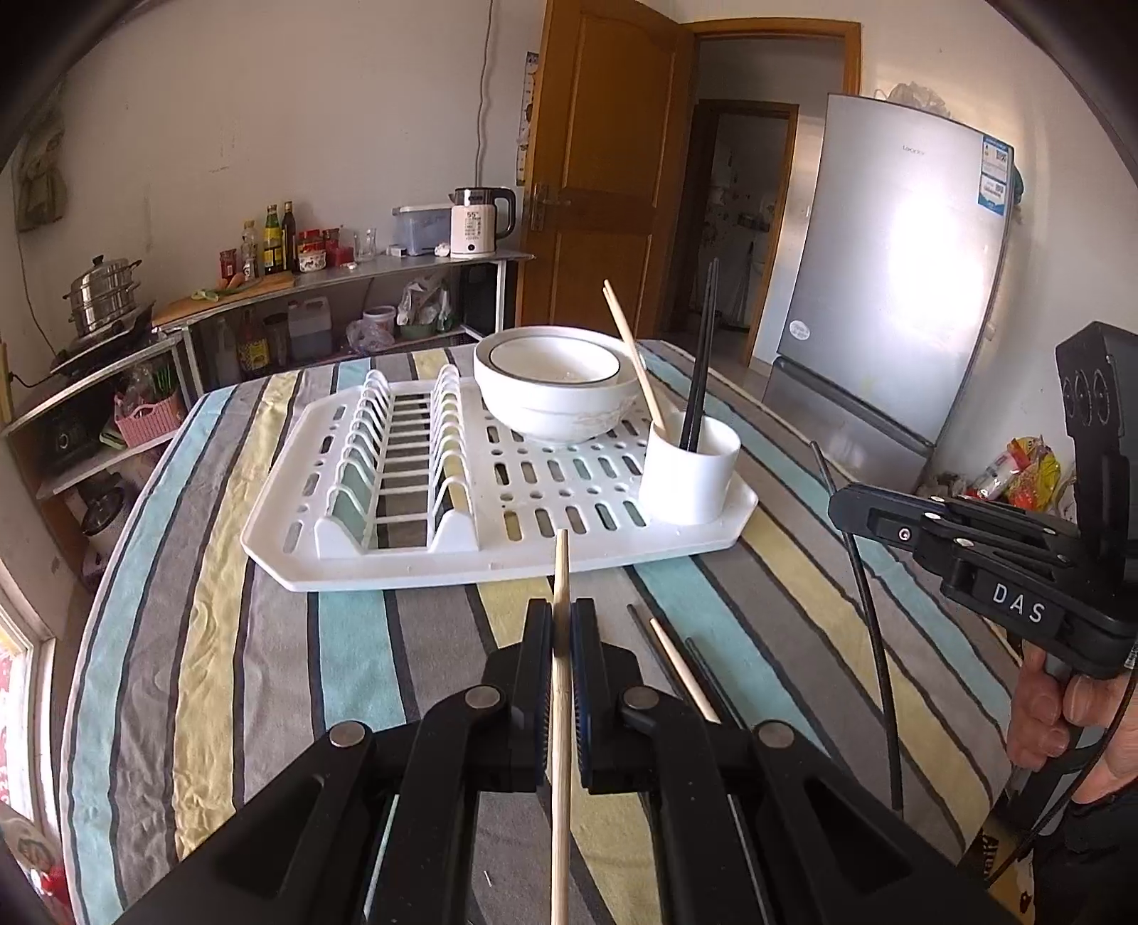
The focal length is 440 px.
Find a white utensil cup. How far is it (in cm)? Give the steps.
Pixel: (681, 486)
Edge pixels: (644, 460), (730, 478)
Span in the image = sqrt((730 - 644)^2 + (478 - 460)^2) = 88 px
Real span ≈ 6.4 cm
Distance = focal length * real span / span in the image = 440 * 6.4 / 88 = 32.0 cm
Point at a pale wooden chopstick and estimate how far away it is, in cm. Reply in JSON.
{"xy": [653, 413], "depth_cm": 31.5}
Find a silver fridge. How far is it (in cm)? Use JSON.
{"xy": [902, 303], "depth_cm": 67.6}
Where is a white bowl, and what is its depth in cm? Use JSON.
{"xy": [551, 383], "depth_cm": 32.8}
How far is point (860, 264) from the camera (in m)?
0.72
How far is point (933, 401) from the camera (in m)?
0.69
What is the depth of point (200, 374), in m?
0.89
